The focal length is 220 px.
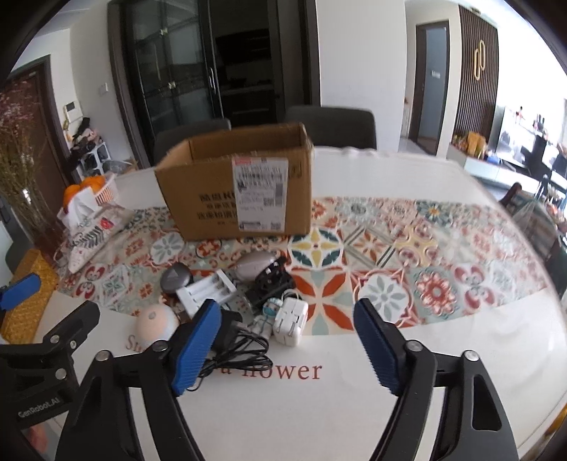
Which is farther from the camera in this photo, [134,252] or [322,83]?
[322,83]

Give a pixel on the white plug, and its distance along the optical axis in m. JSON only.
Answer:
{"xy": [291, 321], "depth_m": 0.218}

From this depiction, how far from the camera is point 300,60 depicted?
45.75 inches

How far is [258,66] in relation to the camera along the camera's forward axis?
2.528 meters

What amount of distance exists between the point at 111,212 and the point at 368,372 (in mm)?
600

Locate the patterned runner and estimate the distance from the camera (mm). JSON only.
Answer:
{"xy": [443, 255], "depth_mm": 316}

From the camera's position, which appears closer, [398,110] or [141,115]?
[398,110]

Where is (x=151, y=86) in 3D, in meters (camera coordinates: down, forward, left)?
(-1.258, 1.149, 1.076)

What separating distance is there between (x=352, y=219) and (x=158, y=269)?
36.9cm

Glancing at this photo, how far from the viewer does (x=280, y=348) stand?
24.1 cm

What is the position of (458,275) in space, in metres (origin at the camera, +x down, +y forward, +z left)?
(0.052, 0.284, -0.291)

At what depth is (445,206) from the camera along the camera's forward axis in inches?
16.48

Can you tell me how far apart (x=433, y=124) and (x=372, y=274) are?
3958mm

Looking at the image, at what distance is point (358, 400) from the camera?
0.185m

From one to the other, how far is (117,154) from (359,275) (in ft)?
7.211

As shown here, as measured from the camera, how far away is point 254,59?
2.438 metres

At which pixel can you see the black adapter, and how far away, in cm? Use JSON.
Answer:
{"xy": [227, 330], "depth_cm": 23.0}

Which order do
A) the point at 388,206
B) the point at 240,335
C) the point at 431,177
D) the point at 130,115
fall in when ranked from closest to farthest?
the point at 240,335, the point at 388,206, the point at 431,177, the point at 130,115

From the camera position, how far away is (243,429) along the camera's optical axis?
0.555 feet

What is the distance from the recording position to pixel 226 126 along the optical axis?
0.686m
